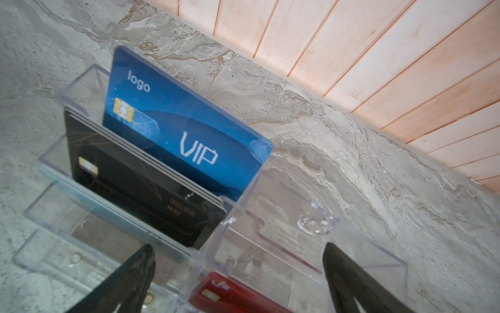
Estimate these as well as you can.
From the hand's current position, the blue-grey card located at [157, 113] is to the left.
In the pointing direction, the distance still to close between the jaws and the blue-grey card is 2.7 cm.
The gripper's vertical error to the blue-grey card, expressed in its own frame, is 6.4 cm up.
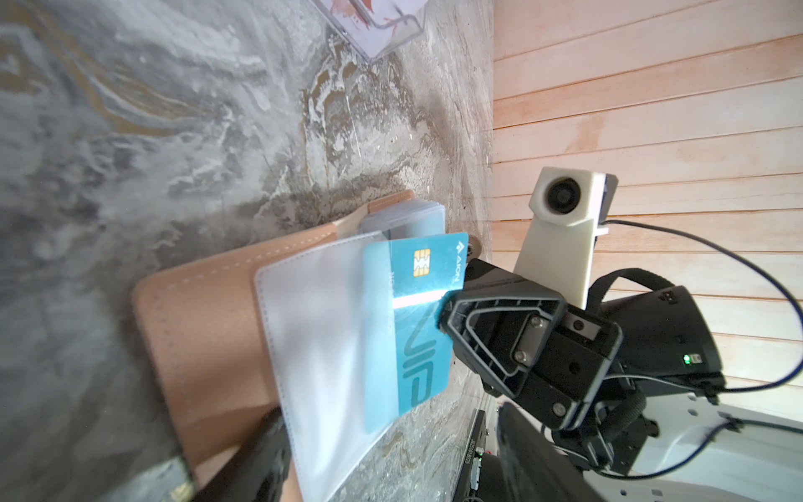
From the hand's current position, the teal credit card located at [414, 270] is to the right.
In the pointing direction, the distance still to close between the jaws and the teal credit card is 4.4 cm.
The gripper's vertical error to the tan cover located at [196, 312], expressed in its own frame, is 4.5 cm up.
